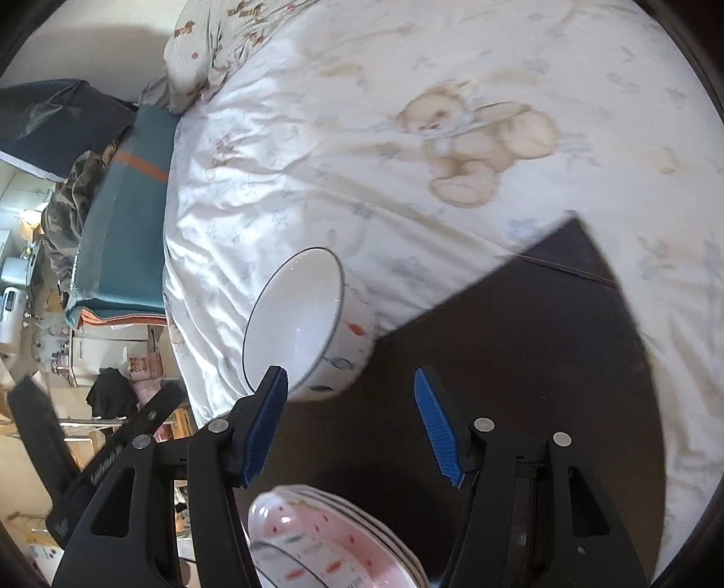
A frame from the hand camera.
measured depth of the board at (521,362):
144 millimetres
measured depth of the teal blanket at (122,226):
432 millimetres
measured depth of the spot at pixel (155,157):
596 millimetres
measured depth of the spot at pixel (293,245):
273 millimetres
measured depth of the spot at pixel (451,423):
76 millimetres
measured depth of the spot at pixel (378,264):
214 millimetres
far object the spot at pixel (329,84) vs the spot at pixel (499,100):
The spot at pixel (329,84)
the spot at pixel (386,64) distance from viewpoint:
213 millimetres
